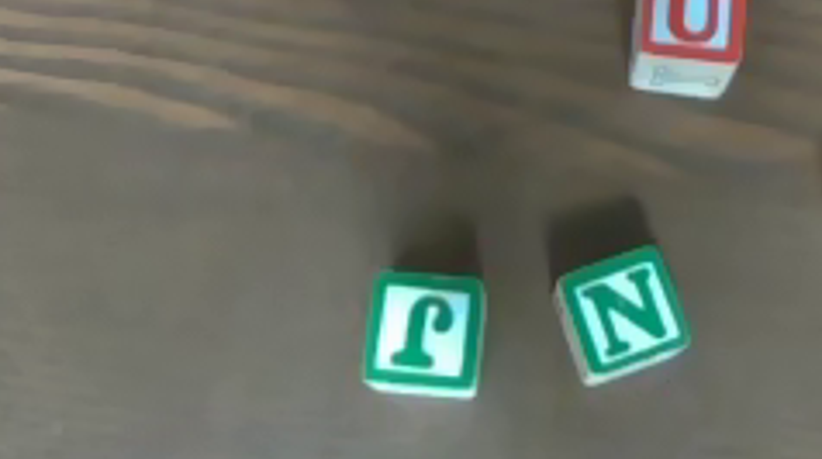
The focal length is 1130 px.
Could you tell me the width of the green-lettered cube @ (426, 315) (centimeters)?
3.1

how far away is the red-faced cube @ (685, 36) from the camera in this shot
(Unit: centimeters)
32.8

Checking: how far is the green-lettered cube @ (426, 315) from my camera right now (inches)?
11.9

